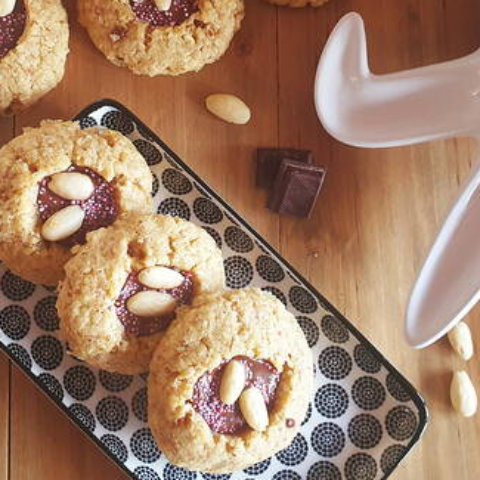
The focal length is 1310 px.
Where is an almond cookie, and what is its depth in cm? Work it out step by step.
Pixel: (229, 381)
Opposite edges: (191, 468), (269, 294)
Span in pixels = √((269 − 191)² + (468 − 294)²) = 191 px
Actual span ≈ 7.0 cm
Distance = focal length × actual span / span in pixels = 1310 × 7.0 / 191 = 48.0 cm
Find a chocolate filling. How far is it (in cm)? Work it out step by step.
Pixel: (231, 412)
Opposite edges: (200, 414), (275, 368)
Span in pixels = √((275 − 200)² + (414 − 368)²) = 88 px
Actual span ≈ 3.2 cm
Distance = focal length × actual span / span in pixels = 1310 × 3.2 / 88 = 47.6 cm
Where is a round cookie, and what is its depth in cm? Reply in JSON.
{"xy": [39, 203], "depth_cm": 49.2}
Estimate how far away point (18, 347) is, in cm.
51.1
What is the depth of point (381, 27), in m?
0.541
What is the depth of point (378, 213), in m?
0.539
